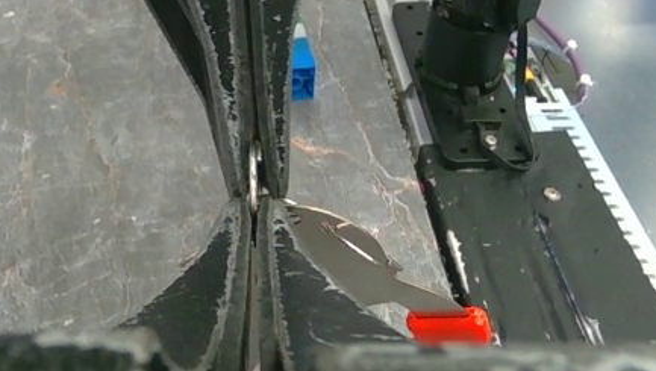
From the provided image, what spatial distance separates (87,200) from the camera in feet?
1.40

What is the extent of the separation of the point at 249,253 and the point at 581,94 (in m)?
0.48

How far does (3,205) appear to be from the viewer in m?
0.42

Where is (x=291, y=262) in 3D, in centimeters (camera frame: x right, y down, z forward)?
(-0.6, 1.2, 10.5)

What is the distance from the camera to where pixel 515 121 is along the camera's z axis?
1.627 feet

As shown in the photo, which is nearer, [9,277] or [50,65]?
[9,277]

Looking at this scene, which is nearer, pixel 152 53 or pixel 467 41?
pixel 467 41

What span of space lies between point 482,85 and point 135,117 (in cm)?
26.4

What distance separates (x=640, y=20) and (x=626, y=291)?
309 millimetres

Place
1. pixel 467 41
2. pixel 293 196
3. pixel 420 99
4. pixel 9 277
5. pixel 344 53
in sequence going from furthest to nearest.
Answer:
pixel 344 53
pixel 420 99
pixel 467 41
pixel 293 196
pixel 9 277

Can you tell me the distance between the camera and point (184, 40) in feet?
0.53

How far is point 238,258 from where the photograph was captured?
10.8 cm

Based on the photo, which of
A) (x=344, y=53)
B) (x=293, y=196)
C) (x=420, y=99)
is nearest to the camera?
(x=293, y=196)

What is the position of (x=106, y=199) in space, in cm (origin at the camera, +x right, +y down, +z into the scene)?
(-14.9, 0.9, 42.9)

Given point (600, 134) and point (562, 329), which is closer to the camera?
point (562, 329)

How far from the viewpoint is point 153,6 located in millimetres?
166

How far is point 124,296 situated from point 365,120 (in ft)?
0.72

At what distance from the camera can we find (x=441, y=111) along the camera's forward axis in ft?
1.63

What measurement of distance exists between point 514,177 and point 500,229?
48 millimetres

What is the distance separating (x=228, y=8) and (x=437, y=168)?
35.5 cm

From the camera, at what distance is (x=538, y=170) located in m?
0.47

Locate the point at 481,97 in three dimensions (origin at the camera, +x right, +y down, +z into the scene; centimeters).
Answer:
(11.4, -6.7, 50.5)

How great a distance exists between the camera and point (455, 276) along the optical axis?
41.7 cm
